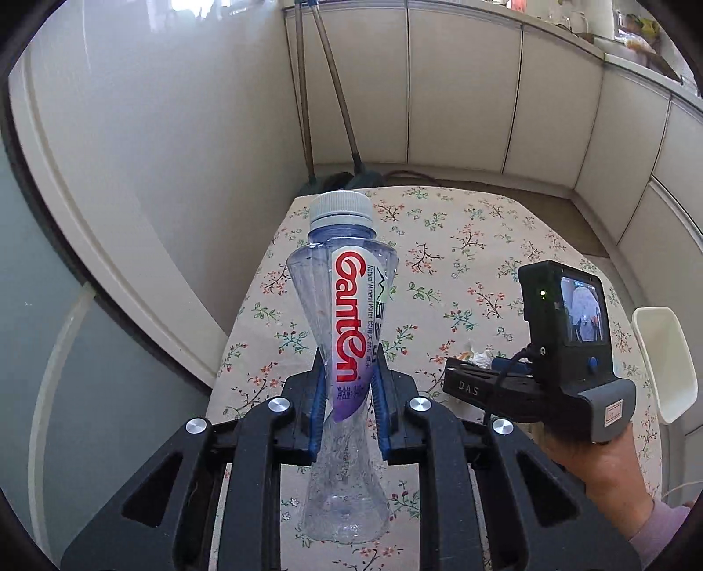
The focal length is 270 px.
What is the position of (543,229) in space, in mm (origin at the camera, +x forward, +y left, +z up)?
(417, -368, 110)

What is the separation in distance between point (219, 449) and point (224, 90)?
61.7 cm

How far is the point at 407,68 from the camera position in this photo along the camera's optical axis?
663 mm

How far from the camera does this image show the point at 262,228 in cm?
67.5

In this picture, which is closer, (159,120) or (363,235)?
(363,235)

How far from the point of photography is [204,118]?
1.248ft

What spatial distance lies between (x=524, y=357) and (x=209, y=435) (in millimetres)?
169

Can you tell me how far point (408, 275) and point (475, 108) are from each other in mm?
811

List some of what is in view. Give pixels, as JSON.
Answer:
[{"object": "clear water bottle", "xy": [347, 352]}, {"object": "white chair", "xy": [668, 360]}]

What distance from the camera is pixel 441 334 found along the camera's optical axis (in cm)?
29.9

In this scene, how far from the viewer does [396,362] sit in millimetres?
281

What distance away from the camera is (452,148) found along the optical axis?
34.66 inches

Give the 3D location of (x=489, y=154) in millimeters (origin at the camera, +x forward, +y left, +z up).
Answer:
(867, -536, 515)

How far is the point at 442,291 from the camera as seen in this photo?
0.336m

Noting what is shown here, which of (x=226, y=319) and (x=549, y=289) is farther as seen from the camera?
(x=226, y=319)

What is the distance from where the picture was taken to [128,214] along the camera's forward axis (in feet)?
0.526

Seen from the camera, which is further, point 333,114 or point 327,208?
point 333,114

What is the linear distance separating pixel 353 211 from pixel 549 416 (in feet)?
0.492
